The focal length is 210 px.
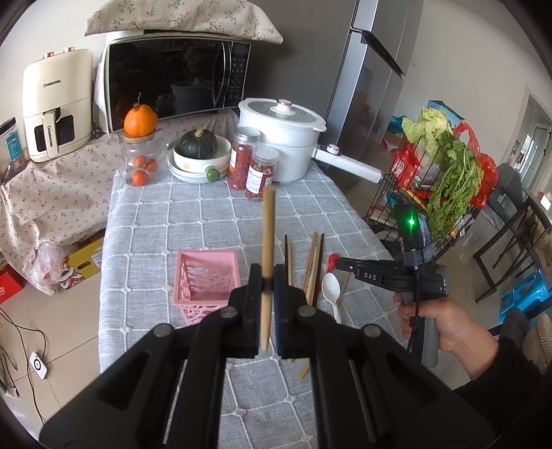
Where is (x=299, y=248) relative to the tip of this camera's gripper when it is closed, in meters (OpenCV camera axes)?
(0.066, 0.028, 0.291)

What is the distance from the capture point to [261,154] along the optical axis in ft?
1.41

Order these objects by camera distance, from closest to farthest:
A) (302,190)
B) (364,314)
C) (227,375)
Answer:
(227,375)
(364,314)
(302,190)

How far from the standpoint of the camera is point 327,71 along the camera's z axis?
0.58 metres

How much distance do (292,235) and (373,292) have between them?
0.21 meters

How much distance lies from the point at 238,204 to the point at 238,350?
16.86 inches

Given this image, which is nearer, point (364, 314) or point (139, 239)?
point (364, 314)

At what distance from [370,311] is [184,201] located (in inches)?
17.61

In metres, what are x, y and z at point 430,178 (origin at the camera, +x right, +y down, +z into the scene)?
(0.425, -0.100, 0.424)

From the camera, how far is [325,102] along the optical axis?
645 millimetres

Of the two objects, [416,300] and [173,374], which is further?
[416,300]

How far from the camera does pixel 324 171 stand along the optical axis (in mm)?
775

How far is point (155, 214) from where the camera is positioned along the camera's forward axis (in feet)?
1.34

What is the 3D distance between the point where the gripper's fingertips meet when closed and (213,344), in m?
0.07

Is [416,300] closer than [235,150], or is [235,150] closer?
[416,300]

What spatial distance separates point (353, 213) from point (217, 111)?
0.57 m

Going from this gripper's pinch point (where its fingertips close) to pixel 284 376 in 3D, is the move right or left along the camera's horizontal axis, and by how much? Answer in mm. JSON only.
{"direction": "right", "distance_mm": 24}

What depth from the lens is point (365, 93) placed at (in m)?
0.63

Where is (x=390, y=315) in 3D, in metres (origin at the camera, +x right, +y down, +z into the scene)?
(0.235, 0.187, 0.322)

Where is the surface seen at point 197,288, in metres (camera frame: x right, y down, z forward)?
(-0.108, 0.111, 0.306)

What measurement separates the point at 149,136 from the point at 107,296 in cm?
35.0

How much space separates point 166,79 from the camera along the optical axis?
43.8 cm

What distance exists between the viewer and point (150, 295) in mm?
285

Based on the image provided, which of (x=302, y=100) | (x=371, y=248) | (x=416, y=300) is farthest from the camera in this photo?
(x=302, y=100)

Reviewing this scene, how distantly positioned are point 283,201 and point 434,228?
385mm

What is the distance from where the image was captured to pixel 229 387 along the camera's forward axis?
21.1 centimetres

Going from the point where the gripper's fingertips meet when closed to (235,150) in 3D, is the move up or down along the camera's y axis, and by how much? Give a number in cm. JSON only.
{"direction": "up", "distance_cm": 18.3}
